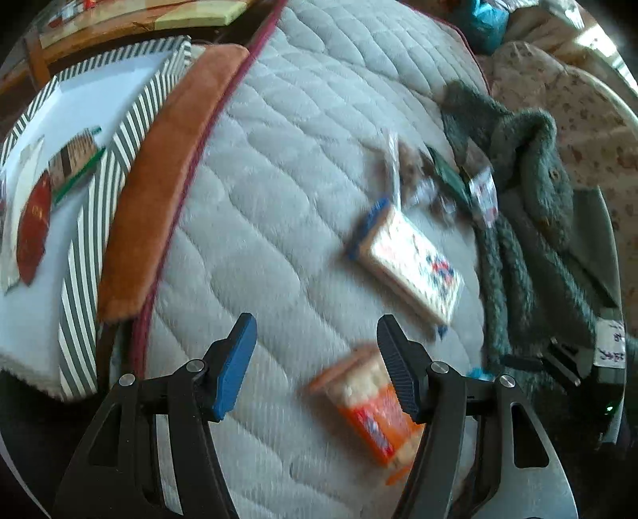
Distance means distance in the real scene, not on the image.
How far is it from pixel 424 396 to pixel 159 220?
18.1 cm

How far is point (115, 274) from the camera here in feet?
0.38

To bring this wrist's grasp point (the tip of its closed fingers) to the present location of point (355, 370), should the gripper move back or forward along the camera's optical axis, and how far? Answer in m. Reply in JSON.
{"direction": "forward", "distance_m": 0.020}

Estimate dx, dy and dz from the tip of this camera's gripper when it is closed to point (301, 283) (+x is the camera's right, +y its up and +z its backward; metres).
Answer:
(-0.010, 0.018, -0.050)

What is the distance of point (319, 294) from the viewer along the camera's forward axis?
7.15 inches

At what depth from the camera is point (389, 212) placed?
0.636 feet

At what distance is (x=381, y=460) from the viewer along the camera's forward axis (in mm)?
138

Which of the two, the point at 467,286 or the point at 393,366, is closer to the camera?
the point at 393,366

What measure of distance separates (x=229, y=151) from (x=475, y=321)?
0.32 metres

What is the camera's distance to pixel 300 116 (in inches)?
9.15

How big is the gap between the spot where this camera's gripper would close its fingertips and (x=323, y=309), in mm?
49

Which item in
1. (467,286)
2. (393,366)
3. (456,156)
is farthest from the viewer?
(456,156)

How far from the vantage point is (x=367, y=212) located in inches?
8.49

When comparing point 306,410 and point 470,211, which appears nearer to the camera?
point 306,410

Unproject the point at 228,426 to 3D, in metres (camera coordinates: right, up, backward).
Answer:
(-0.061, -0.116, -0.136)

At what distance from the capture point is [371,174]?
0.760ft

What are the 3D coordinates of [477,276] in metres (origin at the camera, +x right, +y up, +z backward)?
(0.206, -0.020, -0.266)

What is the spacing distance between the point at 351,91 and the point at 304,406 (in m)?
0.37

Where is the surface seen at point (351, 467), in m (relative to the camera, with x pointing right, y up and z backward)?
(0.030, -0.171, -0.149)

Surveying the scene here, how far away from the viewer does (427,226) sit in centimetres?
24.2

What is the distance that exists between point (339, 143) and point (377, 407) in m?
0.24

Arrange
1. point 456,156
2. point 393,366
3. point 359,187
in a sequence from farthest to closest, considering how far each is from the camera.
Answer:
point 456,156, point 359,187, point 393,366

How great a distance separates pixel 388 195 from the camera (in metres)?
0.22

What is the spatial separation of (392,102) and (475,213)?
22.1 centimetres

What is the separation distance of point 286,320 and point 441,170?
201 millimetres

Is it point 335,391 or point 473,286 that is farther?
point 473,286

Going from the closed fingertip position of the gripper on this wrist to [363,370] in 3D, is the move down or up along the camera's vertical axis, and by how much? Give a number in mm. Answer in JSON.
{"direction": "down", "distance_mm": 38}
